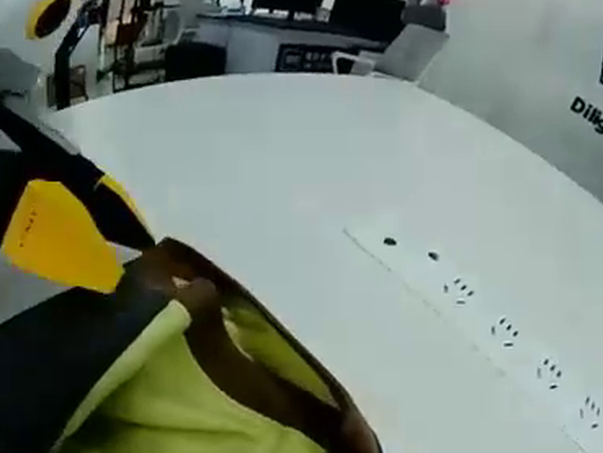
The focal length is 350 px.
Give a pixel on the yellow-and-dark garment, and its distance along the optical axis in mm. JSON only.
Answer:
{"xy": [139, 417], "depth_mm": 109}

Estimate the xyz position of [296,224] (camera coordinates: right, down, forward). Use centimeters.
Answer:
(-0.3, -0.1, 24.3)

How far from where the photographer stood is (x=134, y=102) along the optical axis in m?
0.43

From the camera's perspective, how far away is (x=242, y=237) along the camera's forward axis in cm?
22.4

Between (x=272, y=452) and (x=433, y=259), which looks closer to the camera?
(x=272, y=452)

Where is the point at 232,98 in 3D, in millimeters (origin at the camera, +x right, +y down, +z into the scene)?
(-102, -183, 464)

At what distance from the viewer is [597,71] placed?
56.75 inches

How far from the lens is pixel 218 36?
219.8cm

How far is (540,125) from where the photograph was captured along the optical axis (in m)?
1.86

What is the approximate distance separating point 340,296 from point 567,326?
18.5cm

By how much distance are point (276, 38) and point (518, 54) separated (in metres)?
1.56

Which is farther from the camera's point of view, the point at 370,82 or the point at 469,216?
the point at 370,82

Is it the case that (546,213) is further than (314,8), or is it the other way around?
(314,8)

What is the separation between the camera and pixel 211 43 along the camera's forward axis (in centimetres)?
227.8

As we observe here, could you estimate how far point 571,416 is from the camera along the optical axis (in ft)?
0.45

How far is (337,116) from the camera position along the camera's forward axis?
1.502ft

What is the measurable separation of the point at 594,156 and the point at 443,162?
209.2 centimetres

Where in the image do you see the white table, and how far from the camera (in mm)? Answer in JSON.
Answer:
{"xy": [321, 172], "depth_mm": 313}

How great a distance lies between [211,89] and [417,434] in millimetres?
522
